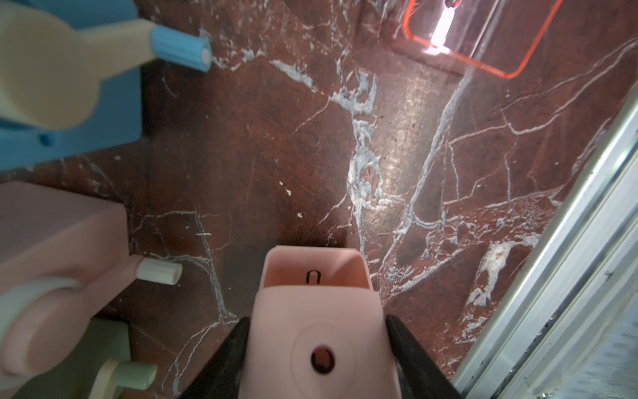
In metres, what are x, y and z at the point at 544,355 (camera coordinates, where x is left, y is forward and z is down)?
(-0.188, 0.186, 0.124)

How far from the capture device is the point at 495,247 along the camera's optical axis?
0.15 metres

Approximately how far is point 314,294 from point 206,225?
0.09 m

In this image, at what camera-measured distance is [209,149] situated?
0.397 ft

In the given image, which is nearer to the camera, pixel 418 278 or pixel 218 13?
pixel 218 13

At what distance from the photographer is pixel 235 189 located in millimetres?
129

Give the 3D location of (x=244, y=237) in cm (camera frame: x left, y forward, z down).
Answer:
(4.7, 14.1, 2.3)

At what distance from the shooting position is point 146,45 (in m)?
0.08

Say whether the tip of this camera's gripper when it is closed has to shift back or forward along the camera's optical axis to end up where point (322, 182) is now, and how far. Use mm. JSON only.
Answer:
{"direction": "forward", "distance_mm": 34}

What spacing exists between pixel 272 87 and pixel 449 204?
0.12 meters

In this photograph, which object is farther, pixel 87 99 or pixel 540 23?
pixel 540 23

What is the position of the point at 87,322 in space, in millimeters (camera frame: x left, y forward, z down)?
(103, 99, 52)

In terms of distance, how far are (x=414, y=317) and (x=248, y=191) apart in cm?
15.0

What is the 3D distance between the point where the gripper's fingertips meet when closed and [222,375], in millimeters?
42

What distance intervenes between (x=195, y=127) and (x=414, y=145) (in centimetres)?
11.8

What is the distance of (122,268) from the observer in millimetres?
119

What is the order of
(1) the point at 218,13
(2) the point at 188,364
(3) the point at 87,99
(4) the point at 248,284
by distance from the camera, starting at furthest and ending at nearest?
(2) the point at 188,364 > (4) the point at 248,284 > (1) the point at 218,13 > (3) the point at 87,99

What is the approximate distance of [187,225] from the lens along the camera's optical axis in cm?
13.7

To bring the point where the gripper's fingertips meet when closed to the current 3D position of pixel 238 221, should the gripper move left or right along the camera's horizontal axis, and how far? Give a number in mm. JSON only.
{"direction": "left", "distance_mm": 49}

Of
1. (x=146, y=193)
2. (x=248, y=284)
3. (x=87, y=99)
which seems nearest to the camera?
(x=87, y=99)

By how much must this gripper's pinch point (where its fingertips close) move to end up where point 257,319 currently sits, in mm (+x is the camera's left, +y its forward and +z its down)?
(22, -15, -10)

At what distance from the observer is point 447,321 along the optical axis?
0.568 ft

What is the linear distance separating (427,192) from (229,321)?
16.1cm

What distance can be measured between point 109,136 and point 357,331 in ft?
0.41

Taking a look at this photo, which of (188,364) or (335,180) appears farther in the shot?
(188,364)

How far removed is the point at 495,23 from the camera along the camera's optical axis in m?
0.10

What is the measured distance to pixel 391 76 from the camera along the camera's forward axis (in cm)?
11.2
